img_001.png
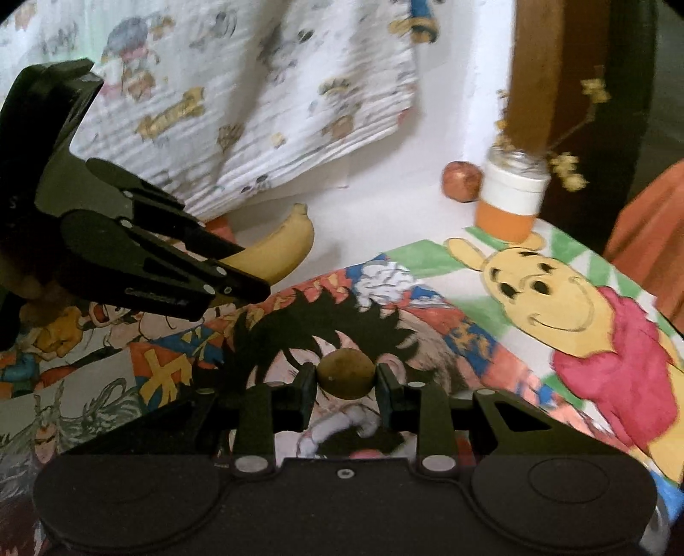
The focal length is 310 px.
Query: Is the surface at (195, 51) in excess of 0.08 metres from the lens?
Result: yep
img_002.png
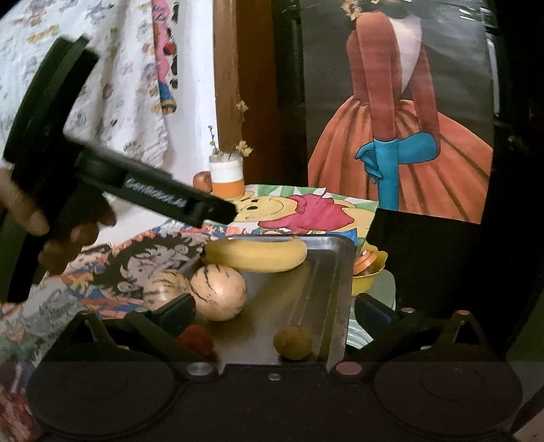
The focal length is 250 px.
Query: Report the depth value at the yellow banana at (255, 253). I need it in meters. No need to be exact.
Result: approx. 0.26 metres
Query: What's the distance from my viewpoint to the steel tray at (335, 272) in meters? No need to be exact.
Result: approx. 0.28 metres
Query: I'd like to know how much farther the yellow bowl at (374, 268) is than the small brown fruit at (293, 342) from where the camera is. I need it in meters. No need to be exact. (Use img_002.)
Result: approx. 0.45 metres
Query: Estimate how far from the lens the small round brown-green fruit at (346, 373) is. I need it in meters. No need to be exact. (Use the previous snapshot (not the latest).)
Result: approx. 0.14 metres
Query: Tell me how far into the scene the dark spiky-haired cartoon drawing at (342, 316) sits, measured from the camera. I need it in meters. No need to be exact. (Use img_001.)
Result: approx. 0.27 metres
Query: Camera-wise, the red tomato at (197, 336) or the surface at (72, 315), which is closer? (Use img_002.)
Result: the red tomato at (197, 336)
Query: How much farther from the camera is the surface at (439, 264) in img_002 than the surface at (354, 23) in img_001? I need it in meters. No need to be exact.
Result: 0.47 metres
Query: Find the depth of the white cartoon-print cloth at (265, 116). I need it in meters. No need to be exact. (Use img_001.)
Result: approx. 0.29 metres
